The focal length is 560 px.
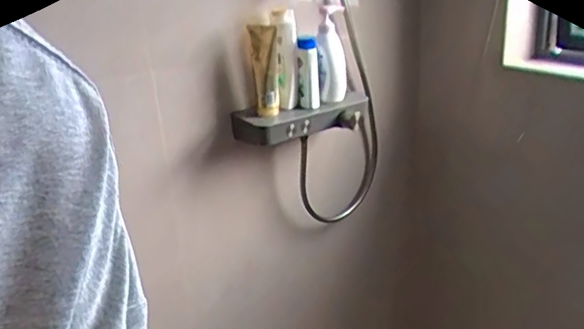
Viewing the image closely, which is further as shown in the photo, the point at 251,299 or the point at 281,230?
the point at 251,299

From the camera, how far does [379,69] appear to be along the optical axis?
1.657 metres

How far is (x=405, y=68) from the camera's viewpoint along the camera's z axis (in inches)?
62.31

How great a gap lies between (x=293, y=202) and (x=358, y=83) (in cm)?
34.2

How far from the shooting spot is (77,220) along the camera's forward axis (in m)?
0.215

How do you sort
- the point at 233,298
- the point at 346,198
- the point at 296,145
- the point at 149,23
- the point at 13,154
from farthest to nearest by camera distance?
the point at 233,298 → the point at 346,198 → the point at 296,145 → the point at 149,23 → the point at 13,154

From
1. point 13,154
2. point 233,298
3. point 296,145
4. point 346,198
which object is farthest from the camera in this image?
point 233,298

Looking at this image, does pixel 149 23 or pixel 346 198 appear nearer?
pixel 149 23

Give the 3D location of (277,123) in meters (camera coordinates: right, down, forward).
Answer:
(-0.033, -0.093, 1.248)

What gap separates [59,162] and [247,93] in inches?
40.88

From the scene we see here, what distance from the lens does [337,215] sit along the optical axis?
1.451 m

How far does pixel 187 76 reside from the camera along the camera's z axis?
1.227 metres

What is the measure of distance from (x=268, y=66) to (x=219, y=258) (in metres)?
0.638

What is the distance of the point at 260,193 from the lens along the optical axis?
4.780 feet

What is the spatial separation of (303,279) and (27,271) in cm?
167.7

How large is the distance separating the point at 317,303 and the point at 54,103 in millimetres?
1694

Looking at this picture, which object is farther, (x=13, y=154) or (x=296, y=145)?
(x=296, y=145)

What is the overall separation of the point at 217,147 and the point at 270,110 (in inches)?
11.38

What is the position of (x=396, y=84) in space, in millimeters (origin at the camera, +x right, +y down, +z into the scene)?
(302, -231, 1611)

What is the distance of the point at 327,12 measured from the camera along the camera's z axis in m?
1.217

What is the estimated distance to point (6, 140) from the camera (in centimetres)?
19.8

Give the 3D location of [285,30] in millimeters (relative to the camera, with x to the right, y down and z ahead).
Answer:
(-13, -288, 1194)

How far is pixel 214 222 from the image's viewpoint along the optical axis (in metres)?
1.520
